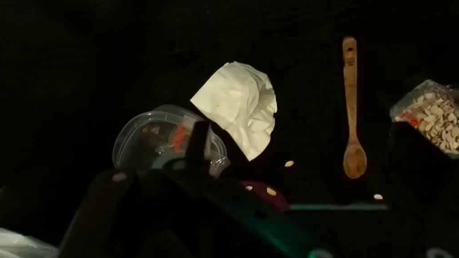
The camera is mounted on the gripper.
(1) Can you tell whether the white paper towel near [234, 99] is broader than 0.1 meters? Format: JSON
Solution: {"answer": true}
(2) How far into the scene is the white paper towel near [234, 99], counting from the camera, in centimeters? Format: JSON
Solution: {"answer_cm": 57}
